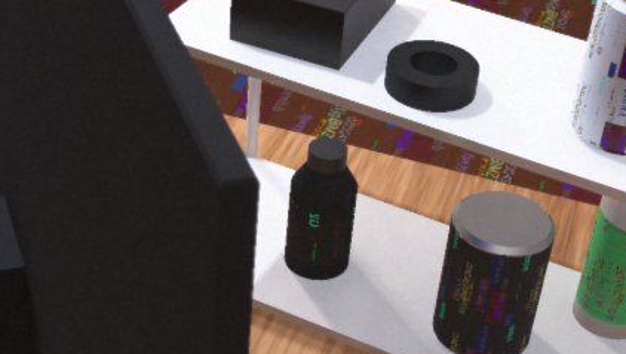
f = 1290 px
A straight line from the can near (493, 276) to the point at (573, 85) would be 143 millimetres long.
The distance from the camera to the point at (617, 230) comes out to 925 millimetres.
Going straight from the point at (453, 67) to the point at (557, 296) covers 245 millimetres.
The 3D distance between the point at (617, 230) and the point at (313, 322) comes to 234 millimetres.
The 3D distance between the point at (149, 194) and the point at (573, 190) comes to 2540 millimetres.
